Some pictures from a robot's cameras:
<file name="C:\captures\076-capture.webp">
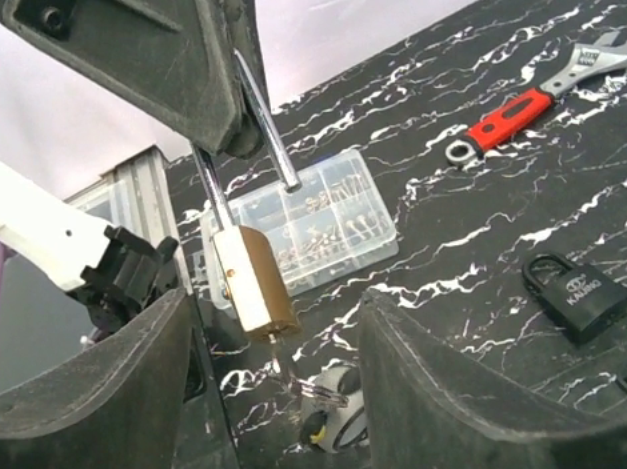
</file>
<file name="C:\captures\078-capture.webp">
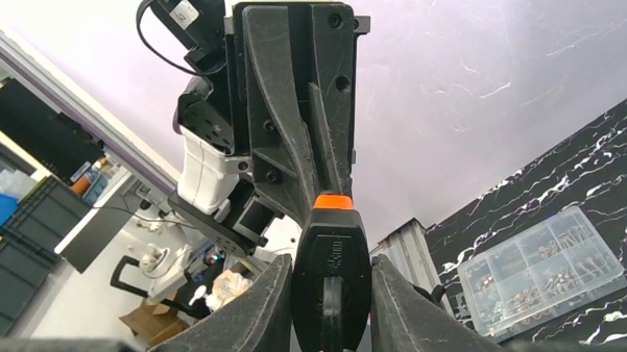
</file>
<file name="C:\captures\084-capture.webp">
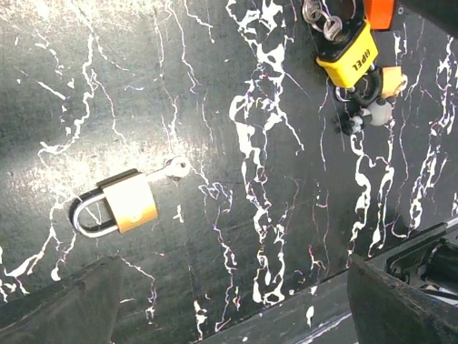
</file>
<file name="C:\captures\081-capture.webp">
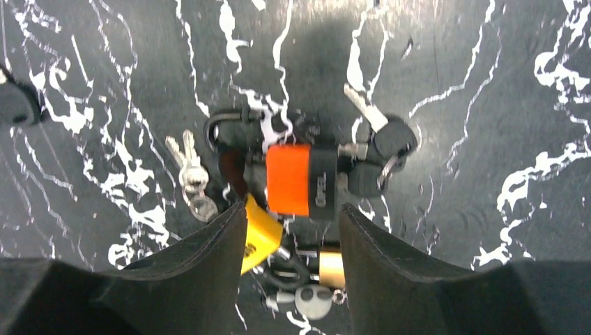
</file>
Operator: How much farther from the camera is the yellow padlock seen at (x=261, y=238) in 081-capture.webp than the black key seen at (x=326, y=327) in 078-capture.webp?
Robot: 6.3 cm
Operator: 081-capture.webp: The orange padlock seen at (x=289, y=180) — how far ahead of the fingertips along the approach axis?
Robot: 2.6 cm
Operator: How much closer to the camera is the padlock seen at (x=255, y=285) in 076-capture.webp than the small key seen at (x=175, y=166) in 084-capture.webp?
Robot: 16.9 cm
